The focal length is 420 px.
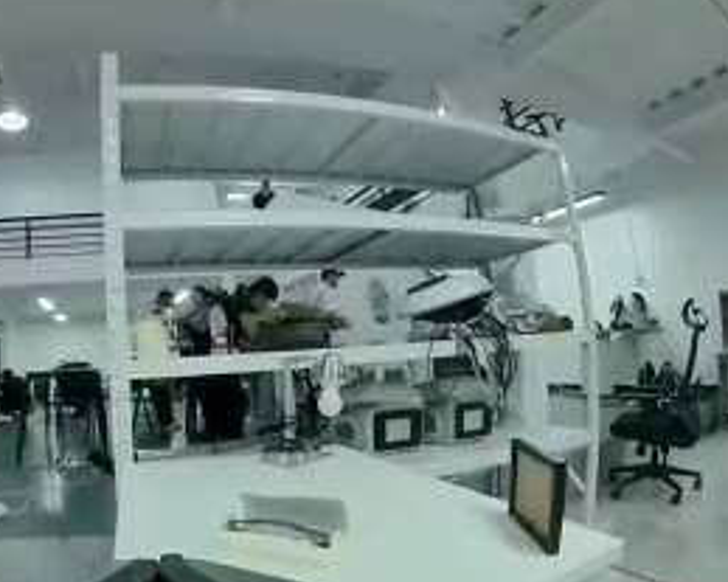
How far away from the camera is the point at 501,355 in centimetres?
158.9

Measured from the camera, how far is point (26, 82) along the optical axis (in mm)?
4041

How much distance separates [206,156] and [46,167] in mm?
5739

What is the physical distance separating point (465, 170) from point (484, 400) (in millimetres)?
1107

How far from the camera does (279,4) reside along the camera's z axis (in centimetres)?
214.5

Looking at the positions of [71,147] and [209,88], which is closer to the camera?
[209,88]

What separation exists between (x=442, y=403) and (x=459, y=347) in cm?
30.3

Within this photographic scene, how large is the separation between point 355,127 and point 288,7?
1.121m

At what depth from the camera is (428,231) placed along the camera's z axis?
1.594m

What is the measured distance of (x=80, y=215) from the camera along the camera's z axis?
5.337 m

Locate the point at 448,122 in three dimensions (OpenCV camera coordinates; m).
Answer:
(0.348, -0.637, 1.725)

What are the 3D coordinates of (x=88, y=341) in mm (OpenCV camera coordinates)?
(-3798, 675, 5081)

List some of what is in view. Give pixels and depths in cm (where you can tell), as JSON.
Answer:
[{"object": "screen", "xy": [535, 493], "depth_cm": 55.2}, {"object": "glasses case", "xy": [290, 532]}]

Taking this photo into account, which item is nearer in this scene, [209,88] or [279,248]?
[209,88]

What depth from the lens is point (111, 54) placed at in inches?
42.16

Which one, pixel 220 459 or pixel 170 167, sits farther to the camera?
pixel 170 167

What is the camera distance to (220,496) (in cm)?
70.0

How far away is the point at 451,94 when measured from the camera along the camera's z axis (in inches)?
107.95
